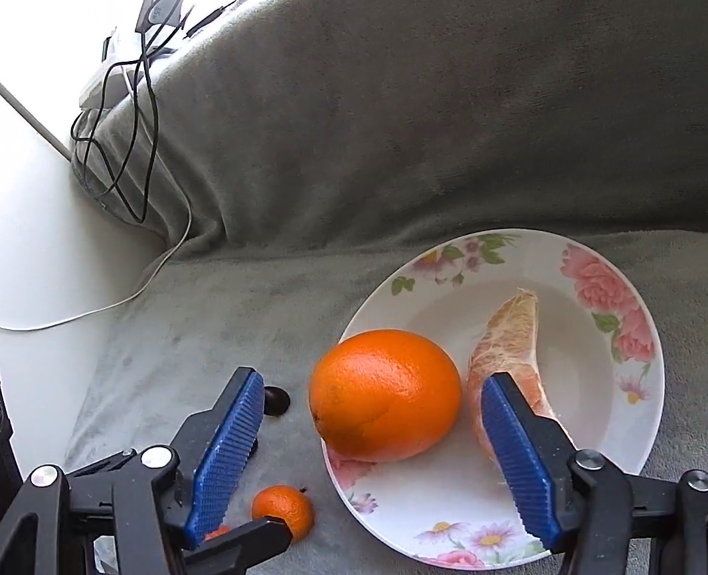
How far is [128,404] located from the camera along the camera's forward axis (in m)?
0.381

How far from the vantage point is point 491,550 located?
0.140 m

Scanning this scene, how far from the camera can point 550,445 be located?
0.255 feet

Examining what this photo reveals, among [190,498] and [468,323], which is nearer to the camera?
[190,498]

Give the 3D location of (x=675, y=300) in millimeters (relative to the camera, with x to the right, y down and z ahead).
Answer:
(168, 8, 166)

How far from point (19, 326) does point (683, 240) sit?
25.73 inches

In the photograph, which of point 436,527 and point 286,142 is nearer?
point 436,527

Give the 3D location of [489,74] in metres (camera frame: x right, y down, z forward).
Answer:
(0.067, -0.106, 0.177)

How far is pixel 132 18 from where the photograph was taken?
338mm

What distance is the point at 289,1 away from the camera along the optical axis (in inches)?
7.02

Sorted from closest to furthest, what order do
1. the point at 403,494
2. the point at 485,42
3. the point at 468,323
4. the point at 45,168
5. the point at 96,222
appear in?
the point at 485,42 < the point at 403,494 < the point at 468,323 < the point at 45,168 < the point at 96,222

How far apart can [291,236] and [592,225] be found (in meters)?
0.267

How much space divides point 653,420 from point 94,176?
22.44 inches

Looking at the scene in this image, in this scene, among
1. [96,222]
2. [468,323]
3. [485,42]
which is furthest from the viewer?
[96,222]

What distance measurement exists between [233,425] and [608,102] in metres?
0.206

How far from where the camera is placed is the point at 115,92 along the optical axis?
1.113ft

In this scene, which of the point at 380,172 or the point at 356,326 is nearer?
the point at 356,326

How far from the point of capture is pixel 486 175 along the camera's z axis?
0.776ft

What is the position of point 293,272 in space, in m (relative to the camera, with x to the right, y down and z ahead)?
(-0.050, -0.012, 0.342)

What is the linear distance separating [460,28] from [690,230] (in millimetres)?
178

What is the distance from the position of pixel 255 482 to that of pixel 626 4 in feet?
1.107

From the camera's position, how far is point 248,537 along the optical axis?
0.124 m

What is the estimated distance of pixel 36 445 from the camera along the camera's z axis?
1.296 feet
